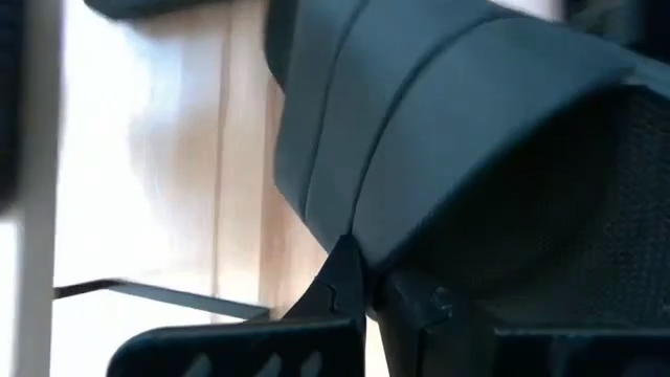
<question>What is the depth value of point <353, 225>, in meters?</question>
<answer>0.106 m</answer>
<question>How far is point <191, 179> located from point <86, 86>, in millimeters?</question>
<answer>185 mm</answer>
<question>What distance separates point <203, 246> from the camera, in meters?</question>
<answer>0.274 m</answer>
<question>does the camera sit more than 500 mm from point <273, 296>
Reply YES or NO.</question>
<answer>NO</answer>
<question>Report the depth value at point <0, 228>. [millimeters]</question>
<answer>361 mm</answer>
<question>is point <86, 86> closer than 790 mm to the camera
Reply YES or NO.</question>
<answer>YES</answer>
